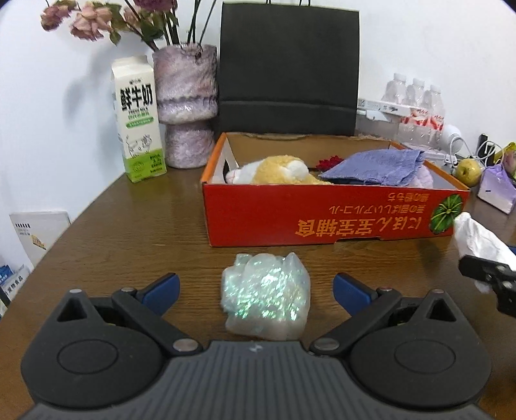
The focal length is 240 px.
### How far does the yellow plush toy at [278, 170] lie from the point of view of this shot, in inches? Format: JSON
{"estimate_in": 8.7}

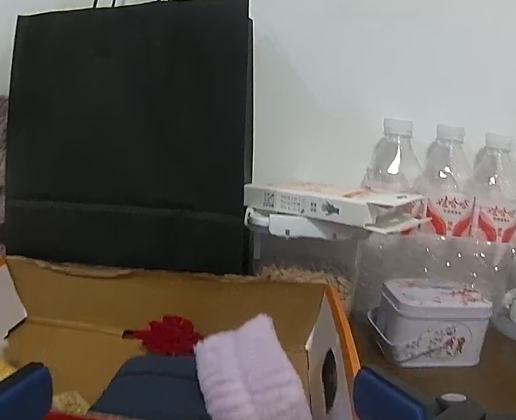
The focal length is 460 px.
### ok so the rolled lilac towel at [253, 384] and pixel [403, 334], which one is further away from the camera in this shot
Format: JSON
{"estimate": "pixel [403, 334]"}

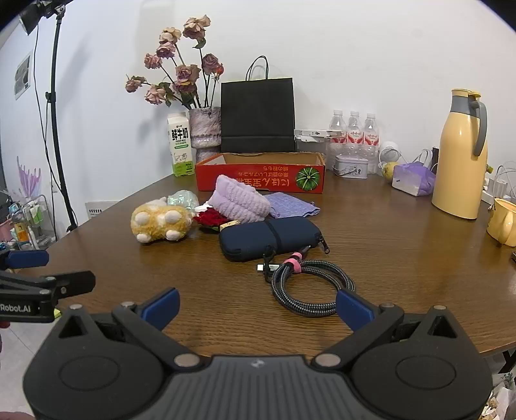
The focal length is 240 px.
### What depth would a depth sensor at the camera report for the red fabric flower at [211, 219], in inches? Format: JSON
{"estimate_in": 14.7}

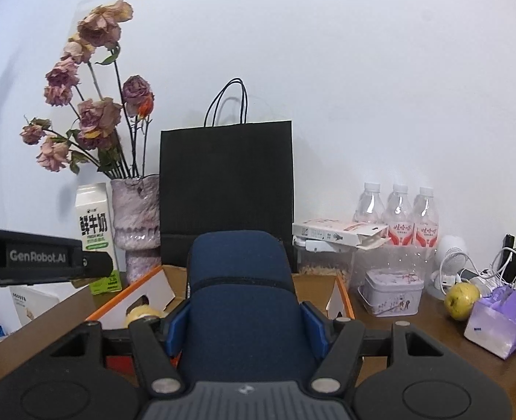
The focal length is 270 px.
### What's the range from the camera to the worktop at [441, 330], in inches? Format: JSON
{"estimate_in": 13.8}

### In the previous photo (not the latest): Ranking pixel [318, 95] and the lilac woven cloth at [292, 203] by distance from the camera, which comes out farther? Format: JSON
{"estimate": "pixel [318, 95]"}

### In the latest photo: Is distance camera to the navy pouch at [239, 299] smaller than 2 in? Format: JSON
{"estimate": false}

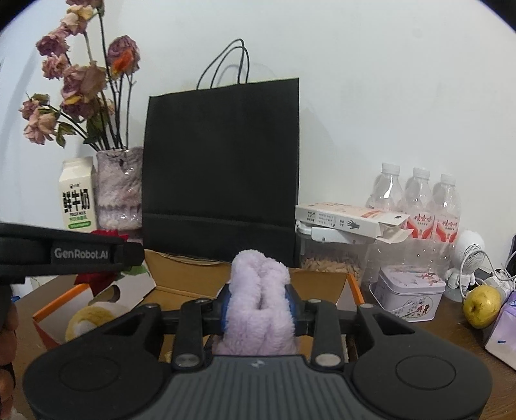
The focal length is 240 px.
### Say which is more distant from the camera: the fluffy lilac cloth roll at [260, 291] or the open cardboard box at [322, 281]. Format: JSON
{"estimate": "open cardboard box"}

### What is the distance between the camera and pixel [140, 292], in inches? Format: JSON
{"estimate_in": 13.3}

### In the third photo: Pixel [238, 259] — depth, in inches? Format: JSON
{"estimate_in": 12.1}

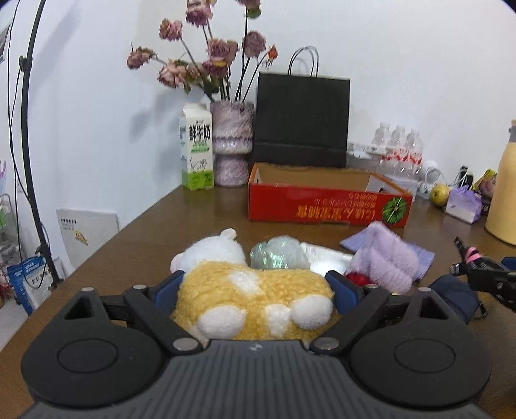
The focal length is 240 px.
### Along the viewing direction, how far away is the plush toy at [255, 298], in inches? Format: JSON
{"estimate_in": 4.4}

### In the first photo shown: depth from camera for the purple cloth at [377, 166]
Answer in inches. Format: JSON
{"estimate_in": 11.3}

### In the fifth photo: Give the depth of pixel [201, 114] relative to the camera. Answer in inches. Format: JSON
{"estimate_in": 12.3}

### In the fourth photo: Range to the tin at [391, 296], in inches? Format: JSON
{"estimate_in": 16.3}

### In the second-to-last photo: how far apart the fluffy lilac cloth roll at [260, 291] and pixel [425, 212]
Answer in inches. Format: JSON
{"estimate_in": 14.5}

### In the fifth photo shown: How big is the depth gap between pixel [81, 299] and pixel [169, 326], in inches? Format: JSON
{"estimate_in": 5.5}

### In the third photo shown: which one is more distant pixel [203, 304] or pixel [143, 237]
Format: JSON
{"estimate": "pixel [143, 237]"}

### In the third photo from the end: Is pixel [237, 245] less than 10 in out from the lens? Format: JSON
{"estimate": true}

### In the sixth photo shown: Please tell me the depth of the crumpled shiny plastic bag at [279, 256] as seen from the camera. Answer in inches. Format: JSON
{"estimate_in": 9.4}

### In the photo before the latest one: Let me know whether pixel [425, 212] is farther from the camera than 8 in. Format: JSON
{"estimate": true}

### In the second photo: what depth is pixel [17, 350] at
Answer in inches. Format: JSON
{"estimate_in": 14.8}

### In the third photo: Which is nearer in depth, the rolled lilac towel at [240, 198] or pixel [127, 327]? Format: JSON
{"estimate": "pixel [127, 327]"}

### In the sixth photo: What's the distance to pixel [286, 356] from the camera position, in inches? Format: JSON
{"estimate_in": 2.2}

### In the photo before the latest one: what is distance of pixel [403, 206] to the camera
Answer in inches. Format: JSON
{"estimate_in": 14.2}

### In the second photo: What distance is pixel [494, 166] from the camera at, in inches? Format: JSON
{"estimate_in": 18.8}

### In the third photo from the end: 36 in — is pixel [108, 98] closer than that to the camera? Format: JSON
{"estimate": true}

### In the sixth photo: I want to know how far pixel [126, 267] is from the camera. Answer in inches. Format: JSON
{"estimate_in": 11.2}

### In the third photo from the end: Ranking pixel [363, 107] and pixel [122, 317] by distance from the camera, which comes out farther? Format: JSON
{"estimate": "pixel [363, 107]"}

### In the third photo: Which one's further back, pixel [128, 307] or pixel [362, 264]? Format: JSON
{"estimate": "pixel [362, 264]"}

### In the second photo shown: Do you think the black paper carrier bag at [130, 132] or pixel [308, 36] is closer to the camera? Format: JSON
{"estimate": "black paper carrier bag at [130, 132]"}

